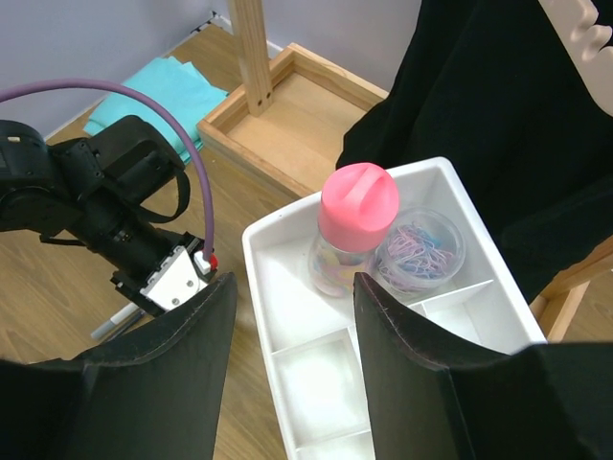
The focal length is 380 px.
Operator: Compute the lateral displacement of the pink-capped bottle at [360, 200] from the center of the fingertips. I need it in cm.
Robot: 3.2 to the right
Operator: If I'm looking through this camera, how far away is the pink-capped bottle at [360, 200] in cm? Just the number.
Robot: 19.0
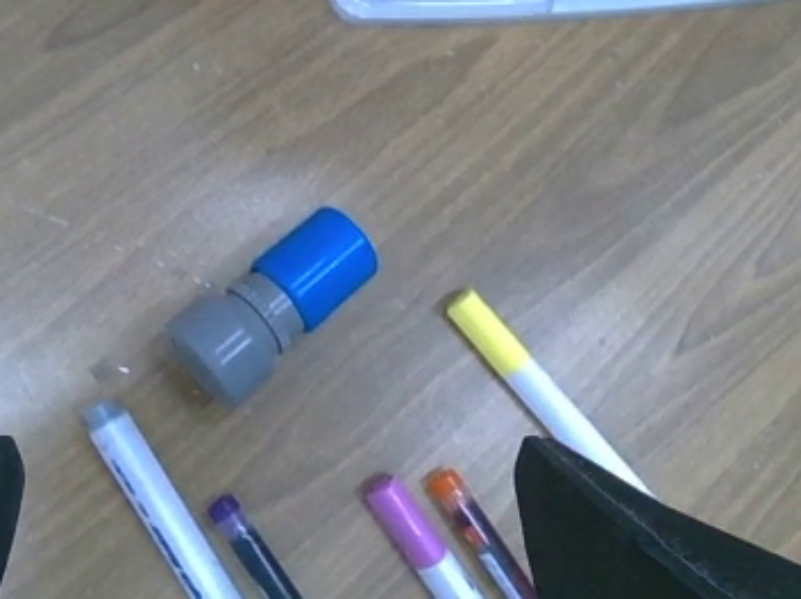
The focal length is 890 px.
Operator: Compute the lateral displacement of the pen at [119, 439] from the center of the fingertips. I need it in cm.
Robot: 4.8 to the left
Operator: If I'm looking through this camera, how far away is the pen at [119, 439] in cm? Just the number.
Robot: 26.4
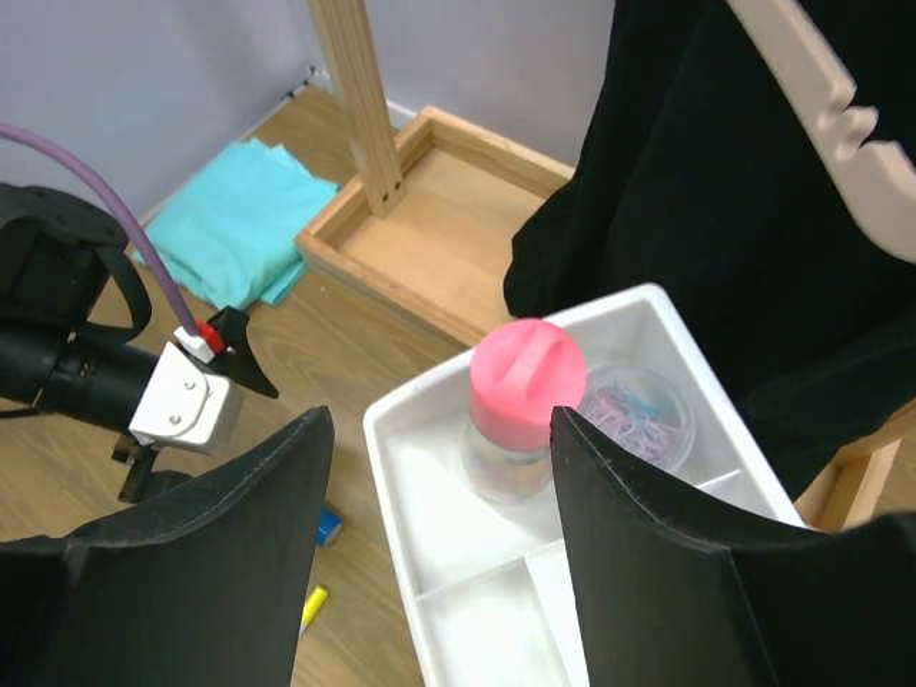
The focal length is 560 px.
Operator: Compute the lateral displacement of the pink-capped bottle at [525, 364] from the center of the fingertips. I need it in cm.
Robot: 2.8 to the right
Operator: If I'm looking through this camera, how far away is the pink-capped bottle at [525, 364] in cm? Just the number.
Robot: 19.1
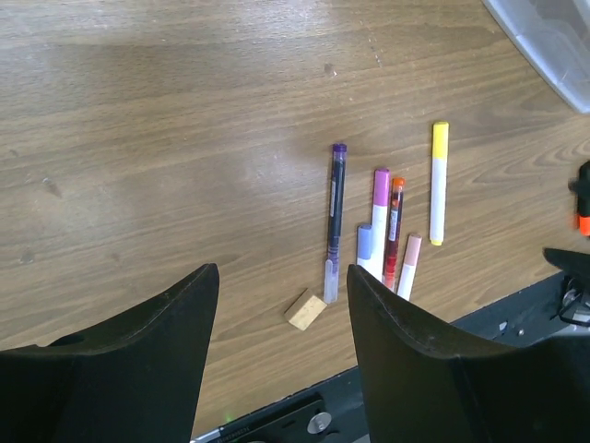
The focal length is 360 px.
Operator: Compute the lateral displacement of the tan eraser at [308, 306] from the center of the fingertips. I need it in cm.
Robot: 1.6 to the right
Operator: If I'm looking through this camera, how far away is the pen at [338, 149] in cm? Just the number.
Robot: 27.5
